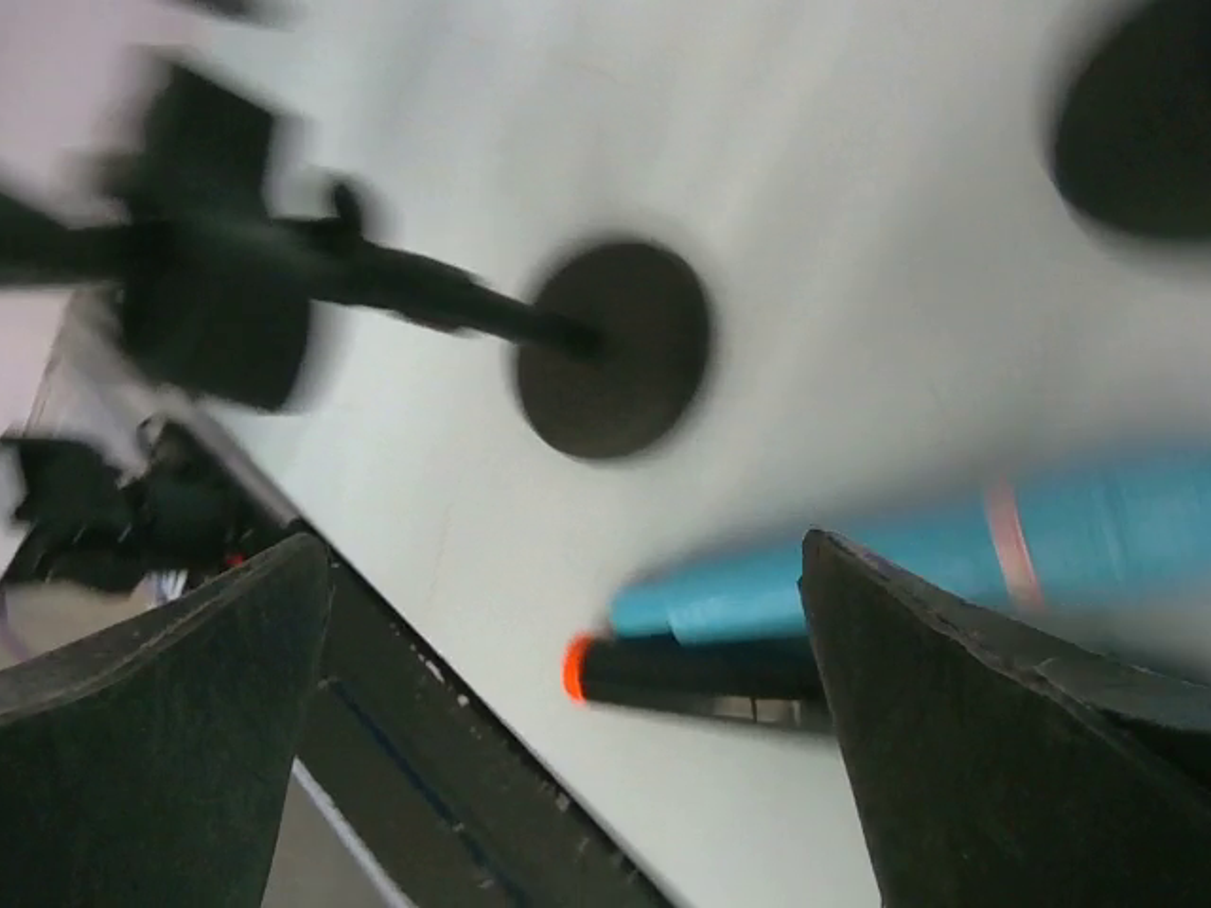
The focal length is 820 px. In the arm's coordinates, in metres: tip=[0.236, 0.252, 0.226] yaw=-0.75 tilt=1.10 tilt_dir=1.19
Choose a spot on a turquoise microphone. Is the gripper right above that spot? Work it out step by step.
Turquoise microphone: at (1098, 534)
Spot straight below the gripper: (874, 544)
Gap right in the picture: about 0.077 m
Gap up in the picture: about 0.004 m
Picture right, in the arm's axes = (cos(yaw), sin(yaw)) = (cos(-0.75), sin(-0.75)) = (0.732, -0.682)
Picture up, in the arm's axes = (-sin(yaw), cos(yaw)) = (0.682, 0.732)
Move = gap right * picture right + gap up * picture up = 0.077 * (0.732, -0.682) + 0.004 * (0.682, 0.732) = (0.059, -0.050) m
New position = tip + move = (0.236, 0.252) + (0.059, -0.050) = (0.295, 0.202) m
Length of the move = sqrt(0.059^2 + (-0.050)^2) = 0.077 m
Lined up (within 0.02 m)? 0.077 >= 0.02, so no
